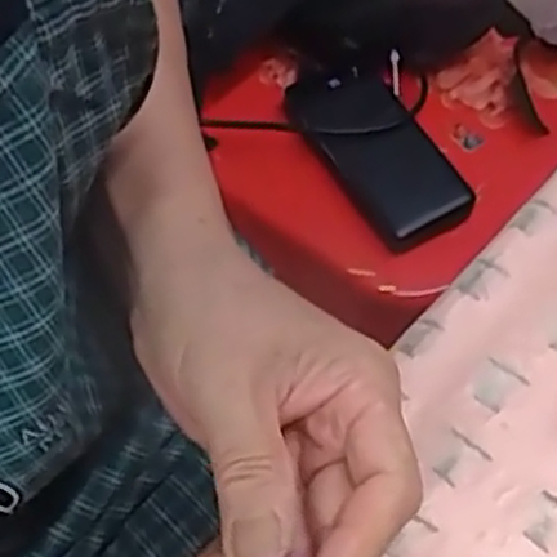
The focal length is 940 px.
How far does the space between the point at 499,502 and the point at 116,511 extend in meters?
0.17

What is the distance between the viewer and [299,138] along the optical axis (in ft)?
2.39

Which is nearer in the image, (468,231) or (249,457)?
(249,457)

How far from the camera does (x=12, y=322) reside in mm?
286

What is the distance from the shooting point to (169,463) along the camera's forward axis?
1.368 feet

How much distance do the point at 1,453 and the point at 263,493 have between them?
0.320 ft

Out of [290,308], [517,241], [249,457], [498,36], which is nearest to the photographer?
[249,457]

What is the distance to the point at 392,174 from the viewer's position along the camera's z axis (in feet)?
2.24

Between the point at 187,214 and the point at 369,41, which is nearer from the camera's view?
the point at 187,214

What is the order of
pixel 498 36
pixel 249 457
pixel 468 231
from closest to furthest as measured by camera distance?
pixel 249 457
pixel 468 231
pixel 498 36

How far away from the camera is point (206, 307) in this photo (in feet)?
0.99

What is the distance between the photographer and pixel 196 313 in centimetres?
29.9

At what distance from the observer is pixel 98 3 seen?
265mm

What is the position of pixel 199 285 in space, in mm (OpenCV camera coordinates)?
(-26, 2, 308)

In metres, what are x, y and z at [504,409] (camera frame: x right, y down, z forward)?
(0.086, 0.050, 0.351)

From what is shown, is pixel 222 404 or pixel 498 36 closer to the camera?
pixel 222 404

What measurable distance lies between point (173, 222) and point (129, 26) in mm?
72

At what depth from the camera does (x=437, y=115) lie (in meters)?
0.74

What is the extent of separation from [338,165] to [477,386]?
363 millimetres

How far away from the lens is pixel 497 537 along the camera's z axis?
32.7cm

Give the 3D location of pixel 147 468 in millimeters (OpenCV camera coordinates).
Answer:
(-57, 84, 414)

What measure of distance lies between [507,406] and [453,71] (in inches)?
18.56

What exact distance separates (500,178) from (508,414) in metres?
0.39
